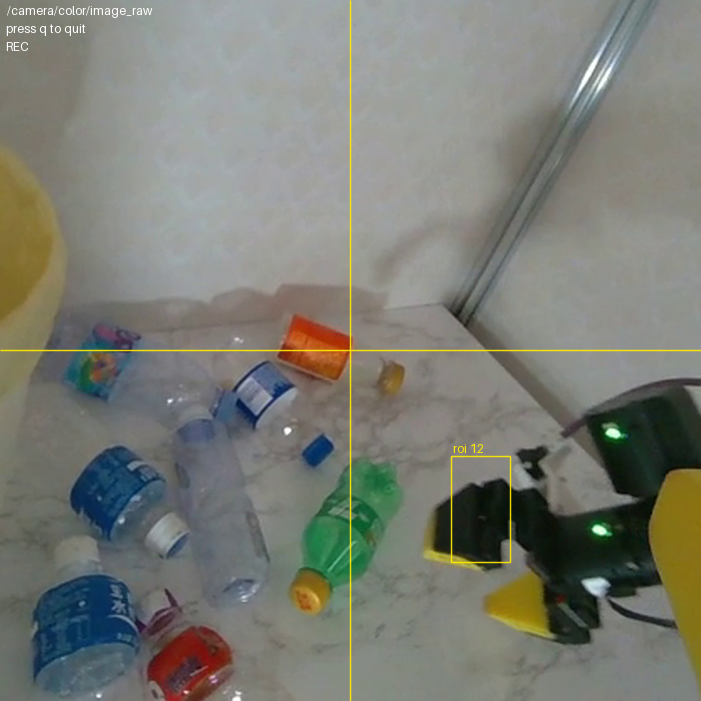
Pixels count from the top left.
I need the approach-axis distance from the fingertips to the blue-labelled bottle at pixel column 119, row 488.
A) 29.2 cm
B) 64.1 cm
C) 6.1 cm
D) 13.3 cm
A) 29.2 cm

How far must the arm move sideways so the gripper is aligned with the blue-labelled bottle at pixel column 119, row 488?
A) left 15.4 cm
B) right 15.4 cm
A) left 15.4 cm

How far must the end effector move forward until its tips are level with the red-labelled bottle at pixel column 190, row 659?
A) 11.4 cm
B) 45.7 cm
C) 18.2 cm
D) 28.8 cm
C) 18.2 cm

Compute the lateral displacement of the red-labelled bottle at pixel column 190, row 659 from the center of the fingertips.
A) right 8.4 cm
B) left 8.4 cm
B) left 8.4 cm

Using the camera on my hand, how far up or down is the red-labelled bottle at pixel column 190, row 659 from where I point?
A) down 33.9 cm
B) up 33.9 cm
A) down 33.9 cm

